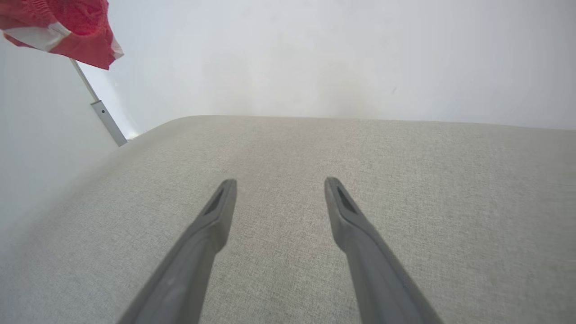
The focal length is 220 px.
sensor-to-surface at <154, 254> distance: 227 mm
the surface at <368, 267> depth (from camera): 69 mm
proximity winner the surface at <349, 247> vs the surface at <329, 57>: the surface at <349, 247>
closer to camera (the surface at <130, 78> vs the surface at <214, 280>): the surface at <214, 280>
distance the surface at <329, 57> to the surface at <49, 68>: 1015 mm
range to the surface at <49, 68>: 757 mm
